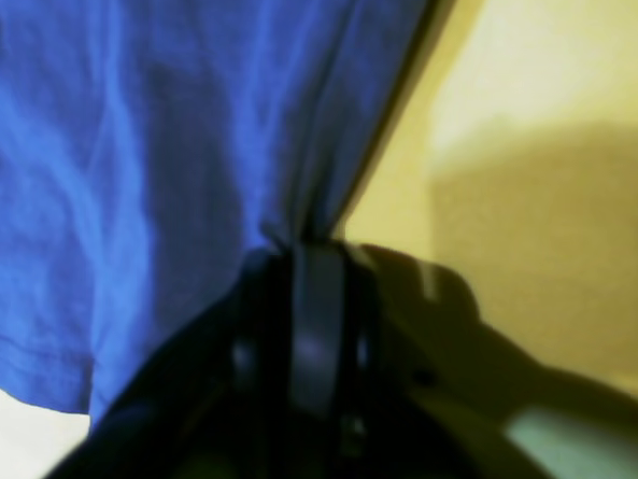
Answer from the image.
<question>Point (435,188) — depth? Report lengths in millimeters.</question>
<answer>Approx. 106 mm.</answer>
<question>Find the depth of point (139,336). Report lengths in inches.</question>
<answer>Approx. 5.2 in.</answer>
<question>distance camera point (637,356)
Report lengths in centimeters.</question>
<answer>Approx. 9.2 cm.</answer>
